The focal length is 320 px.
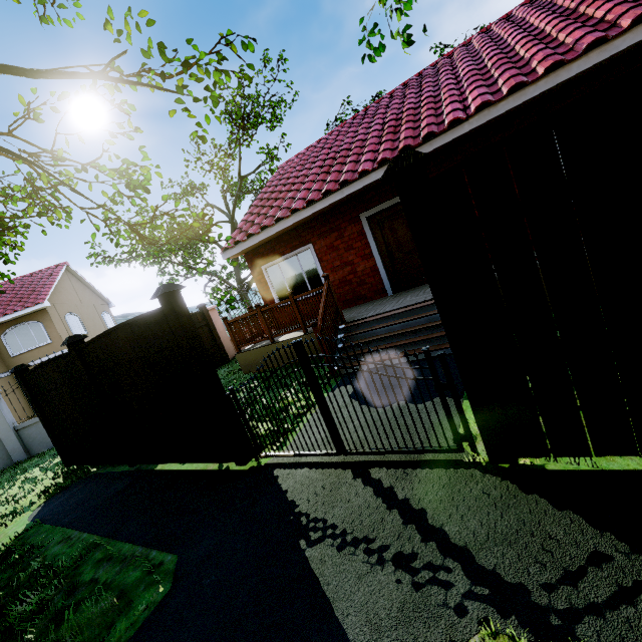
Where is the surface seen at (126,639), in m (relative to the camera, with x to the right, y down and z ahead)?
(-1.55, 2.54, 2.56)

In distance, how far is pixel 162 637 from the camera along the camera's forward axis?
8.02 feet

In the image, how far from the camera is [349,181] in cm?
747

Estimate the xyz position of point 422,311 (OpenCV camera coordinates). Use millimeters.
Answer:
(1924, -180, 6066)

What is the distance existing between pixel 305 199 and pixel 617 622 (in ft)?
28.4

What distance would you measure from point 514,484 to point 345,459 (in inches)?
68.2

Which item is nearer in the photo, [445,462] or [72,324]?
[445,462]

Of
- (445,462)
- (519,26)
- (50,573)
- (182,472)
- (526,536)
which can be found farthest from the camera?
(519,26)

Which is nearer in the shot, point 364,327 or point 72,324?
point 364,327

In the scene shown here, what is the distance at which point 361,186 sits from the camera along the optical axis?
24.3 feet

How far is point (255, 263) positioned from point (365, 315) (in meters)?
4.78

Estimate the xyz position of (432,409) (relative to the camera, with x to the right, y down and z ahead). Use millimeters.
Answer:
(1372, 1089, 3938)

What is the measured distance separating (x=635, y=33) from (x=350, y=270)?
635 centimetres

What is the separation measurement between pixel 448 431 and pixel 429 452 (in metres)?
0.43

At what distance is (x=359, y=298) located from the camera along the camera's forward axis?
8984 millimetres

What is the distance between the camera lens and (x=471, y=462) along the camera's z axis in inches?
115

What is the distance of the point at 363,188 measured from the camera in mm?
7613

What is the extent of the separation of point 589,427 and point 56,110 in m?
4.45

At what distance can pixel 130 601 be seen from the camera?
2924 millimetres

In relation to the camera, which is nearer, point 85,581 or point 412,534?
point 412,534

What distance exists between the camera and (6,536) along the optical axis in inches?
217

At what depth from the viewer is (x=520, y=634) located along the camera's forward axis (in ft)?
5.44

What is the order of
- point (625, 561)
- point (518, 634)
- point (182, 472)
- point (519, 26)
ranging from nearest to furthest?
point (518, 634), point (625, 561), point (182, 472), point (519, 26)
